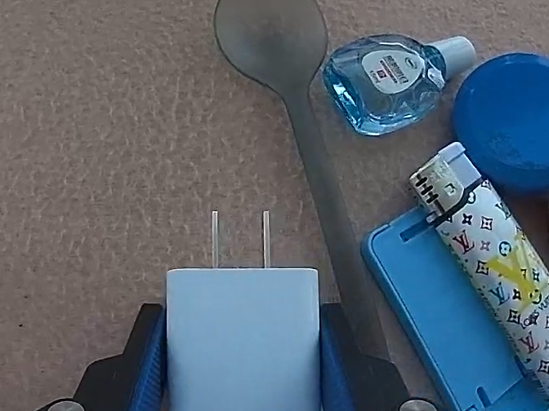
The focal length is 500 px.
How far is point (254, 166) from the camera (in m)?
0.14
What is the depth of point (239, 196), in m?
0.14
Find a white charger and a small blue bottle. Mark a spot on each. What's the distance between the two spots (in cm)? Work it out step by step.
White charger: at (240, 329), depth ≈ 10.6 cm
Small blue bottle: at (385, 81), depth ≈ 13.7 cm
Offset in the image plane ≈ 7.4 cm
Depth offset = 13.7 − 10.6 = 3.1 cm
Straight-line distance = √(offset in the image plane² + depth offset²) = √(7.4² + 3.1²) = 8.0 cm
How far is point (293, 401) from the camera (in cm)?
10.2
